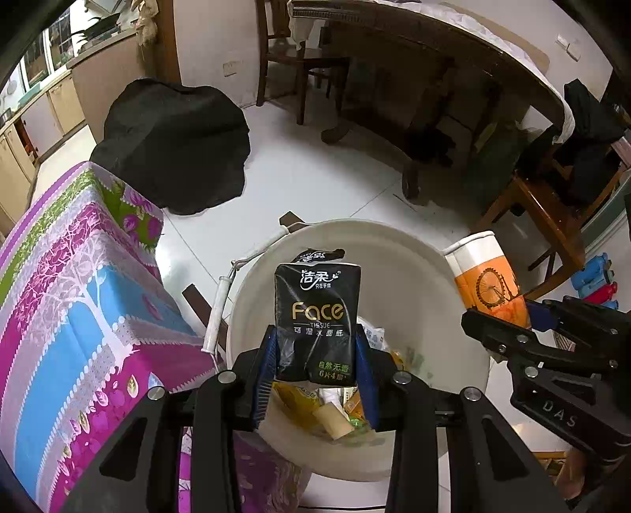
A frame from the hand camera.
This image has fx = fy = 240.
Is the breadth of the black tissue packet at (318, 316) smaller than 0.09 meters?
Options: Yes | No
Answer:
Yes
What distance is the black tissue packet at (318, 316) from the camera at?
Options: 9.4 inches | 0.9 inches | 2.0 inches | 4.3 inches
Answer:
4.3 inches
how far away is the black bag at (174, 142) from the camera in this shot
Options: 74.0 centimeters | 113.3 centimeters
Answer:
74.0 centimeters
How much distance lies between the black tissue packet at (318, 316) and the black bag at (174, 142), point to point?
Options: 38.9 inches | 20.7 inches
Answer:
38.9 inches
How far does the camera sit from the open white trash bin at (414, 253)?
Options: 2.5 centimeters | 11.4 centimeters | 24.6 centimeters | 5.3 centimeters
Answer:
24.6 centimeters
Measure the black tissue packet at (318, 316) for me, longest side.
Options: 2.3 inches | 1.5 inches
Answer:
2.3 inches
